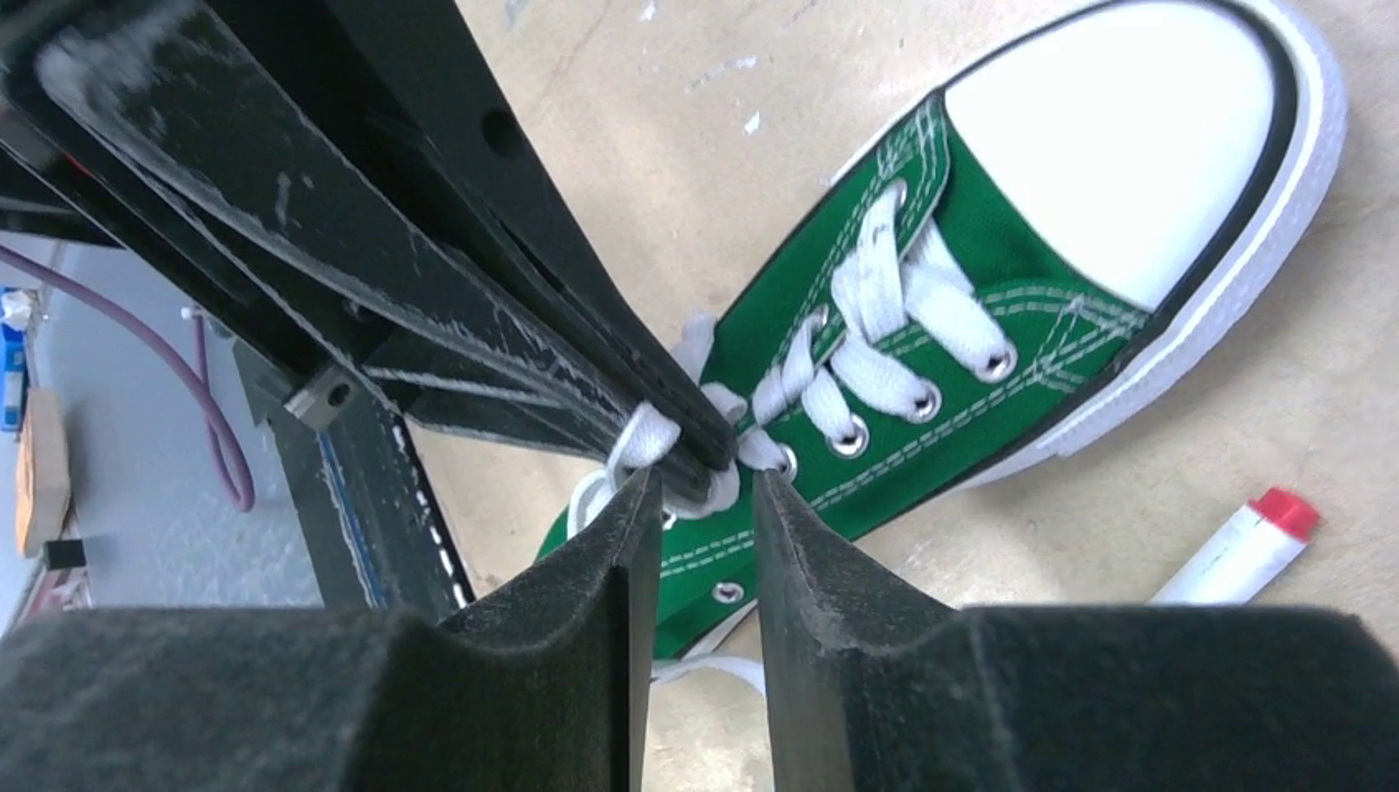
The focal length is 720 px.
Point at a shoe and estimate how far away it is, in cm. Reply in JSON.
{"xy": [1031, 254], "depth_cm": 14.5}
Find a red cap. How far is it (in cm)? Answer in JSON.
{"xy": [1284, 510], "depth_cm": 14.8}
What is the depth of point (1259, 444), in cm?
15.7
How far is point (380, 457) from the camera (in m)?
0.369
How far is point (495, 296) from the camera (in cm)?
12.9
